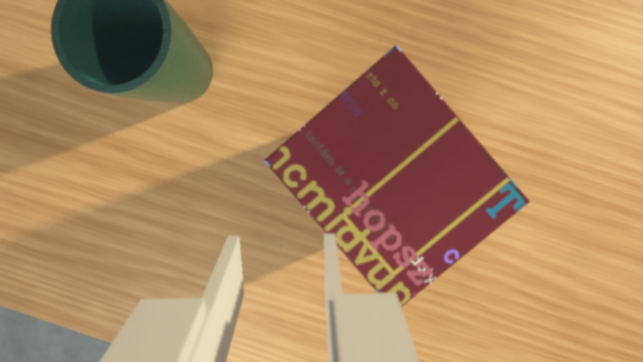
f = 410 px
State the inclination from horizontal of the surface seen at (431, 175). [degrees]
0
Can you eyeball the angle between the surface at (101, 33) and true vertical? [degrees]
4
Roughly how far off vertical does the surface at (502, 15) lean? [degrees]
90
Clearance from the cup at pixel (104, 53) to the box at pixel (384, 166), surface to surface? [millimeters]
83
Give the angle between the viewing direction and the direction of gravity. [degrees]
4
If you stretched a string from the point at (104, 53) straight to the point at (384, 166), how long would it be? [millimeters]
208
